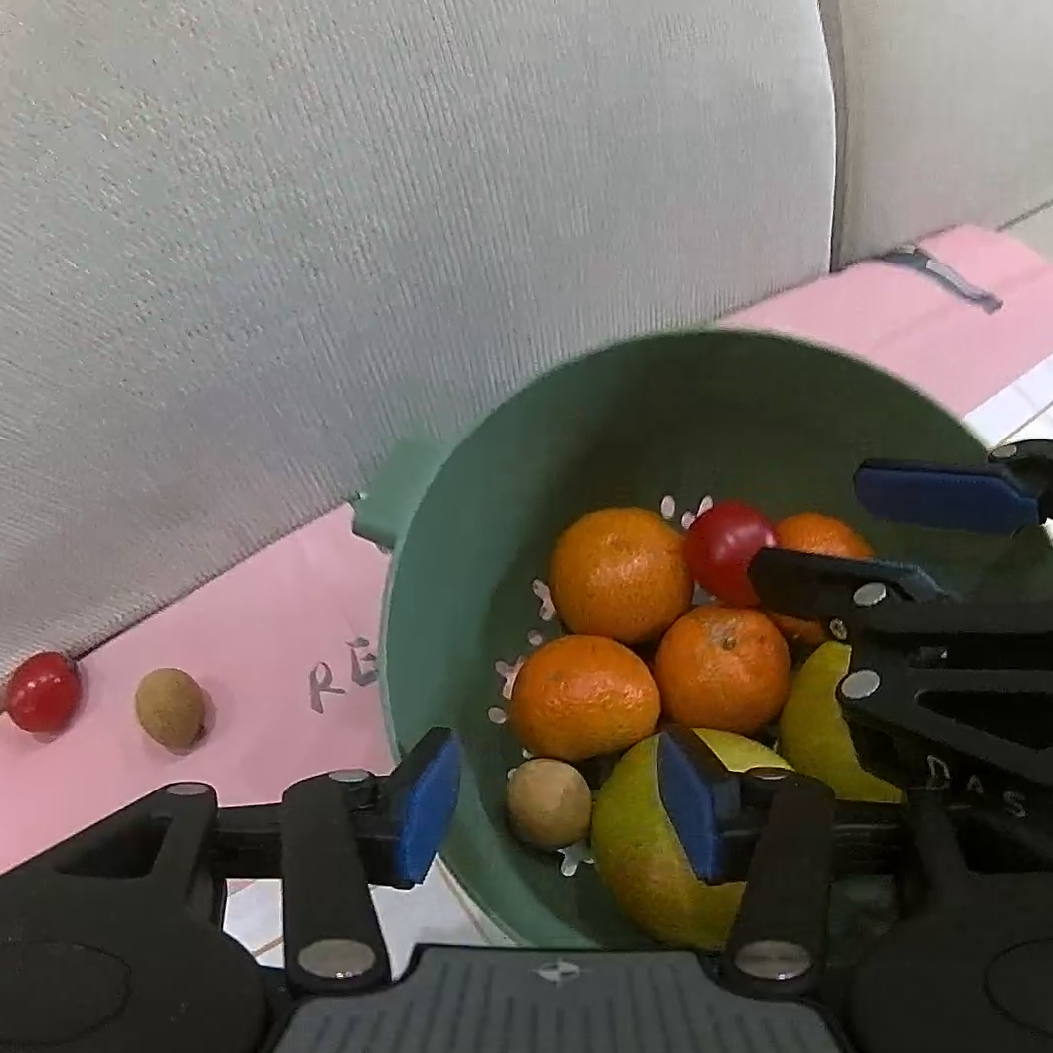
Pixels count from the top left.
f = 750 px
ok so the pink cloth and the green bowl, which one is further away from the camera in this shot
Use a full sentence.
Of the pair the pink cloth and the green bowl, the one farther out is the pink cloth.

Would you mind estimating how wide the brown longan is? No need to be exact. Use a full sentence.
A grasp on the brown longan requires a jaw opening of about 23 millimeters.

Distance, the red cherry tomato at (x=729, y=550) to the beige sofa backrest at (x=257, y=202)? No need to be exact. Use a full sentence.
The estimated distance from the beige sofa backrest to the red cherry tomato is 191 millimeters.

